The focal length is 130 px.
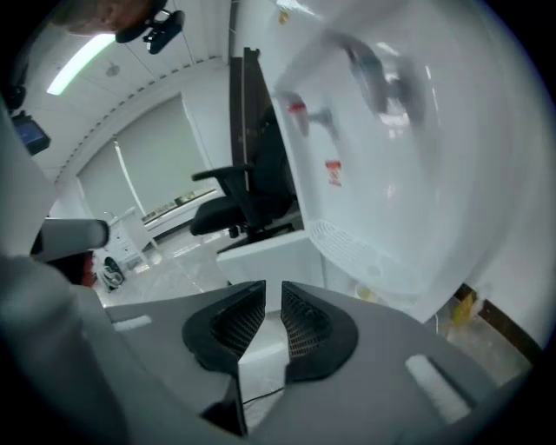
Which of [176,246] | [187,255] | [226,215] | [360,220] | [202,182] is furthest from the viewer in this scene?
[202,182]

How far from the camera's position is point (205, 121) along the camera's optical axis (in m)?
1.711

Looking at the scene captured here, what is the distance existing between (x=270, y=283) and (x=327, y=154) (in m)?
0.376

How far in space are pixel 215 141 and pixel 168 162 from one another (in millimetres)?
958

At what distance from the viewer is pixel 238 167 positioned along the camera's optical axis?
0.435 meters

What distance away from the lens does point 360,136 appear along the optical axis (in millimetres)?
123

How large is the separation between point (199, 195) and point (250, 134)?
1852mm

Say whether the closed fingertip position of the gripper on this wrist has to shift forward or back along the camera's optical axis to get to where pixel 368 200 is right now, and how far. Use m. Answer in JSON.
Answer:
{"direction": "forward", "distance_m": 0.042}

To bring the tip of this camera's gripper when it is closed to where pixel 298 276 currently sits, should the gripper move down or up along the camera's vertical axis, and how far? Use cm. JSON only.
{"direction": "down", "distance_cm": 13.0}

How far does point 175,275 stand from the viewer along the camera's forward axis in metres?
1.038

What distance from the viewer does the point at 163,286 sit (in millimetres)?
920

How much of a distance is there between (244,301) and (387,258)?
0.175 meters

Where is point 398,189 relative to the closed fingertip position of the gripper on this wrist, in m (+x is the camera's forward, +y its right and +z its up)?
(0.000, 0.133, 0.083)

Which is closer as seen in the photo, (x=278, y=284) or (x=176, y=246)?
(x=278, y=284)

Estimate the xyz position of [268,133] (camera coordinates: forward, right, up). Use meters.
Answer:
(0.885, -0.061, 0.626)

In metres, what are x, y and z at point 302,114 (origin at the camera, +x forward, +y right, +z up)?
(0.149, 0.035, 0.139)

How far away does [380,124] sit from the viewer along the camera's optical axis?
95 mm

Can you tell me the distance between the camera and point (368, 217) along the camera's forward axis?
15.7cm

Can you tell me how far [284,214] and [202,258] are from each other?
3.227 feet

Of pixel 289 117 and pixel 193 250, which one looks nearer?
pixel 289 117

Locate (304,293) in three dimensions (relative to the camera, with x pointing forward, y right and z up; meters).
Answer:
(0.080, 0.018, -0.051)

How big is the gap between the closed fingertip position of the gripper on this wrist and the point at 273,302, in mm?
419

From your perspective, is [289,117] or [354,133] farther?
[289,117]

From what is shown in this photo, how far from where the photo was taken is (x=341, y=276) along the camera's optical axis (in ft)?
1.263

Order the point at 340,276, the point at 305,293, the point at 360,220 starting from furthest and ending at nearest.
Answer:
the point at 340,276 > the point at 360,220 > the point at 305,293

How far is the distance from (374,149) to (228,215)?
520 millimetres

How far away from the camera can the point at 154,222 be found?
6.649ft
